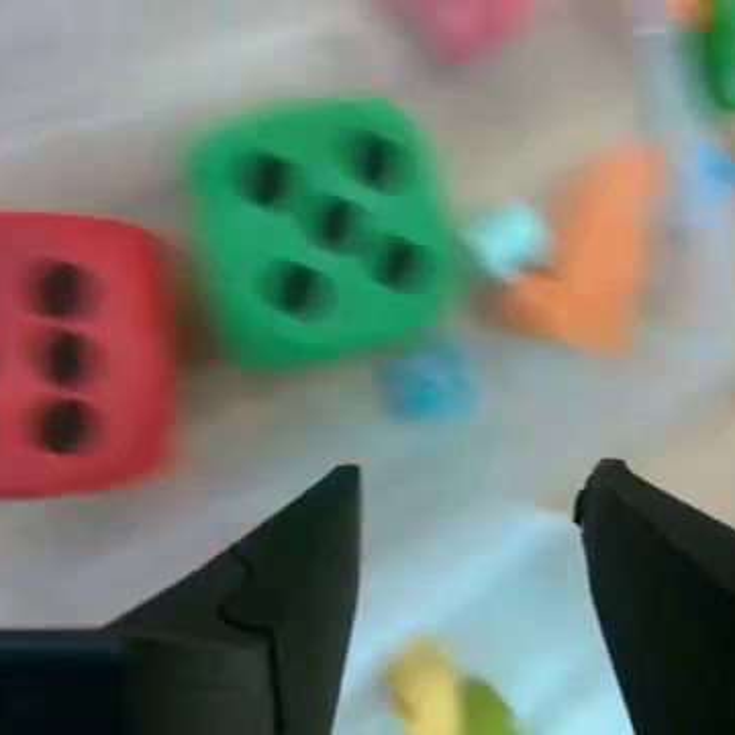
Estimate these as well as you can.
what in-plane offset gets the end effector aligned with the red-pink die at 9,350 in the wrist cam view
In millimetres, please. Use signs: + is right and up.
[-118, +1]
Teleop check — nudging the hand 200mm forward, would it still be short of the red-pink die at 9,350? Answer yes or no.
No
